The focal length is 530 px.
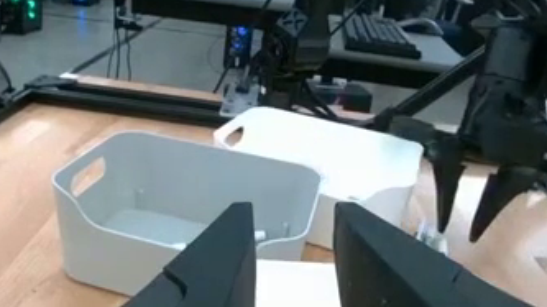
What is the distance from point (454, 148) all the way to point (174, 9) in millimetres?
788

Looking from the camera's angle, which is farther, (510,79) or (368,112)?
(368,112)

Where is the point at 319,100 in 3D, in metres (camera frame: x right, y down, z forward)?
(0.067, -0.079, 0.799)

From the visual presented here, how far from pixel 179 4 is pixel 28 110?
49.1cm

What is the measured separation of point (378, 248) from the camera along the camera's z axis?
0.274 ft

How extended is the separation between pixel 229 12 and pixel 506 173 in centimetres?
74.1

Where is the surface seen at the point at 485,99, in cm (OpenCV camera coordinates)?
(19.0, -4.9, 49.0)

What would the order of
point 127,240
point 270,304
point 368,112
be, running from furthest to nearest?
point 368,112
point 127,240
point 270,304

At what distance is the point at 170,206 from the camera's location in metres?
0.496

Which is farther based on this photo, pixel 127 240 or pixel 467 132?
pixel 467 132

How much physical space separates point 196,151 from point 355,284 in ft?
1.281

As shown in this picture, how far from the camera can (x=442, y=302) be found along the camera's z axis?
0.067 metres

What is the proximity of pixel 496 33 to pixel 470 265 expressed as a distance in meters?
0.217

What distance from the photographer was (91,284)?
15.87 inches

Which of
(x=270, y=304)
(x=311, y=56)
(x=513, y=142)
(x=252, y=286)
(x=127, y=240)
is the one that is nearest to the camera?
(x=252, y=286)

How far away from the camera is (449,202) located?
1.717ft

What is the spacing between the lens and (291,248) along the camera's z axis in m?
0.390

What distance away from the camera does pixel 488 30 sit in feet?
1.680

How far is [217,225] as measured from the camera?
3.75 inches

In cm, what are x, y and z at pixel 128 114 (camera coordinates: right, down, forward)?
(-21.1, -5.7, 75.9)

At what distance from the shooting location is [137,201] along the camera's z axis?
0.497 m

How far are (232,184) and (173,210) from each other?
6.6 cm
